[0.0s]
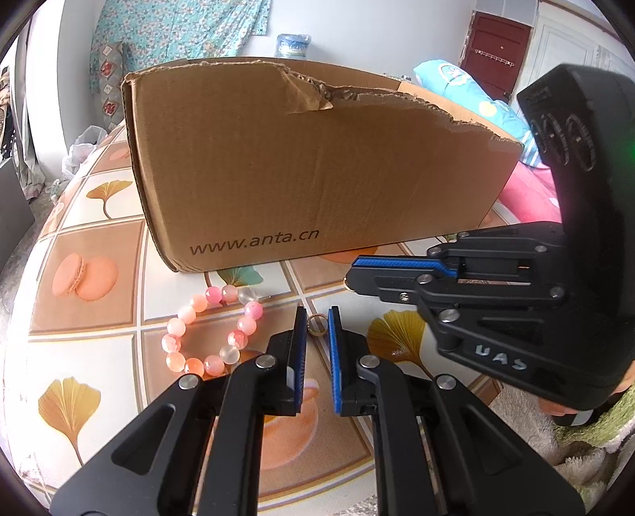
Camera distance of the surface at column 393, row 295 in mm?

116

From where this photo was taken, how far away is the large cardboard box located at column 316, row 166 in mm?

115

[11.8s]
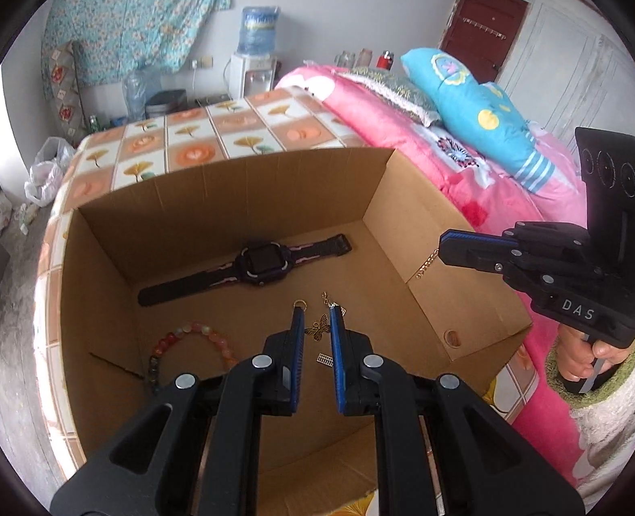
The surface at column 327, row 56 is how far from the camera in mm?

1611

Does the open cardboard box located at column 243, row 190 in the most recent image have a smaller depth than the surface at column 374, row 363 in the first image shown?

no

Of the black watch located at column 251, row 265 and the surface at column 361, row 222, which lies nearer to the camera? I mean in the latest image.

black watch located at column 251, row 265

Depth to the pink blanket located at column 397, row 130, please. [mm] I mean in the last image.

429

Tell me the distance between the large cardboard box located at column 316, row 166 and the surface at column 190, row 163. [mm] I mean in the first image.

59

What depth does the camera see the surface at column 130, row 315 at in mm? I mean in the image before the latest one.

110

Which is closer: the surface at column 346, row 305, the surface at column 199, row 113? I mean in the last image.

surface at column 346, row 305

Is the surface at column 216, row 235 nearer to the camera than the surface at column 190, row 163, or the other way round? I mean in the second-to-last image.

surface at column 190, row 163

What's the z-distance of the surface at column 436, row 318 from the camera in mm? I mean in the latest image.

247

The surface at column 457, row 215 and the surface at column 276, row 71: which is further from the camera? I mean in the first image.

surface at column 457, row 215

